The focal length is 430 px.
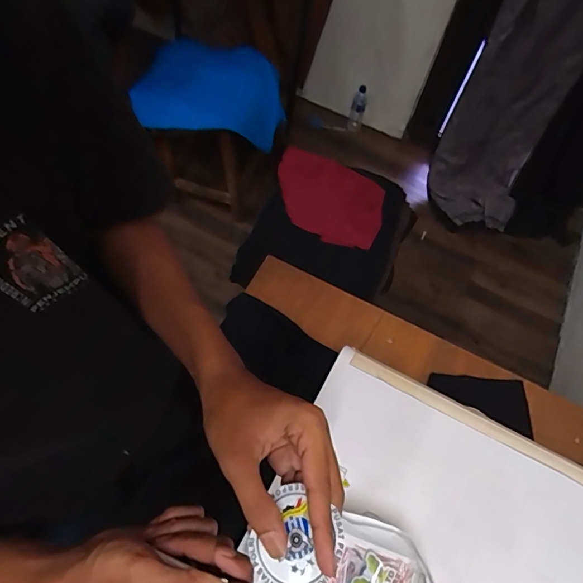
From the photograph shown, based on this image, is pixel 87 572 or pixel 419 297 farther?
pixel 419 297

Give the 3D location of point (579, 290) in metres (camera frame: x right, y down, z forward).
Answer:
(1.188, -0.003, 1.770)

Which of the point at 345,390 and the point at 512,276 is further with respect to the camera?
the point at 512,276

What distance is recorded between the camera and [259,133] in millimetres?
1435

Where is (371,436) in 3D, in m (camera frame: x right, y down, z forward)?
(0.102, 0.184, 0.545)

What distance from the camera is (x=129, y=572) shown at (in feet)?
0.92

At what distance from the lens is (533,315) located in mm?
1739

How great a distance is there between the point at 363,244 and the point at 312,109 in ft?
4.23

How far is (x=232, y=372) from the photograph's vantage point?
0.34 m

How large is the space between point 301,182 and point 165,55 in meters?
0.69

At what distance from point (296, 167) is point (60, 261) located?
924mm

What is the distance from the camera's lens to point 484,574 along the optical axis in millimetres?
478

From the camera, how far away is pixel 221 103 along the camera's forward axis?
1389mm

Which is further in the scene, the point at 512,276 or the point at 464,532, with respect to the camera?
the point at 512,276

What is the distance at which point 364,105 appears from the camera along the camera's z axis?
6.655ft

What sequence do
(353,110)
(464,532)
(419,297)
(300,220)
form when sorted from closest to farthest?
(464,532) < (300,220) < (419,297) < (353,110)

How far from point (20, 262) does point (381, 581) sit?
45.4 cm

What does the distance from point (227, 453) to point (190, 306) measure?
13.6cm

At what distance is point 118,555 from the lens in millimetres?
290

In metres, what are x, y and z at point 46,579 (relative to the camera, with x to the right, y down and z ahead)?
(-0.174, 0.205, 0.305)

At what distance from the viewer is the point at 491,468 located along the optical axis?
52.6 cm

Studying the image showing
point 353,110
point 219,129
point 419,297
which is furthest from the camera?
point 353,110

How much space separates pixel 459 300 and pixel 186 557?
5.454ft
